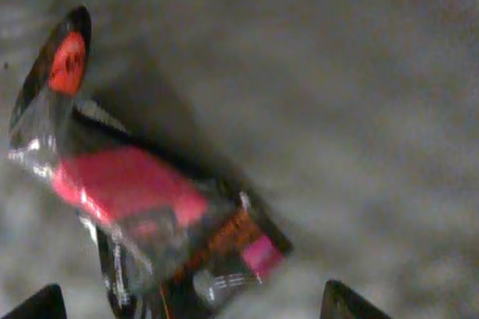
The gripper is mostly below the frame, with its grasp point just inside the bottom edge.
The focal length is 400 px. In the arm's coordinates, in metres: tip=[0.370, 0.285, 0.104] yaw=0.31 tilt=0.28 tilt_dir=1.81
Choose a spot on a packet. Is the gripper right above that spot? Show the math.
Packet: pixel (193, 246)
Where the gripper would land: (190, 219)
Gap right in the picture ~ 0.002 m
Gap up in the picture ~ -0.014 m
Picture right, in the arm's axes = (cos(yaw), sin(yaw)) = (cos(0.31), sin(0.31)) = (0.952, 0.305)
Picture up, in the arm's axes = (-sin(yaw), cos(yaw)) = (-0.305, 0.952)
Move = gap right * picture right + gap up * picture up = 0.002 * (0.952, 0.305) + (-0.014) * (-0.305, 0.952) = (0.006, -0.013) m
New position = tip + move = (0.370, 0.285) + (0.006, -0.013) = (0.376, 0.272) m
Distance to move = sqrt(0.006**2 + (-0.013)**2) = 0.014 m
Lined up (within 0.02 m)? 0.014 < 0.02, so yes
